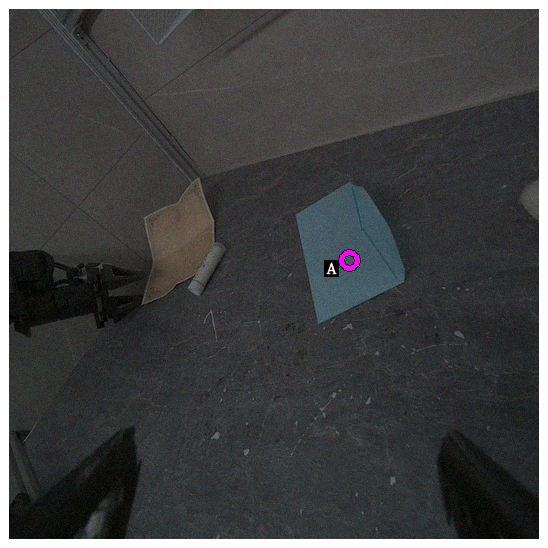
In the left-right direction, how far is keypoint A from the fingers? Roughly 0.082 meters right.
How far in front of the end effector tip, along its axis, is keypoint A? 0.303 meters forward.
